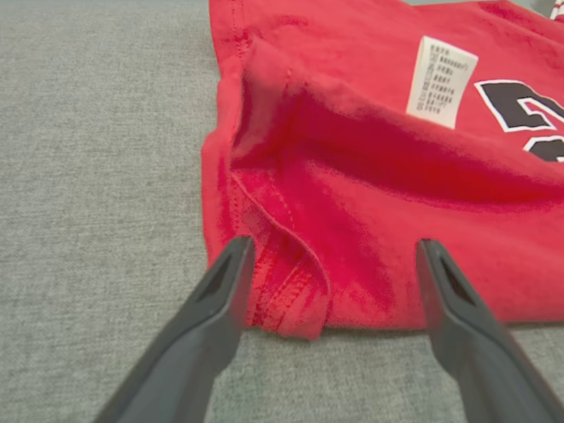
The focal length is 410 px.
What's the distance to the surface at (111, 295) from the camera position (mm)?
127
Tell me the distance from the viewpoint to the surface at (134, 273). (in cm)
13.3
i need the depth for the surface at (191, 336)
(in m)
0.075
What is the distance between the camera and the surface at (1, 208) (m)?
0.149
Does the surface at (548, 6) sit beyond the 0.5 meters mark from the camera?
no
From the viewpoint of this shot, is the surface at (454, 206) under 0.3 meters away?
yes
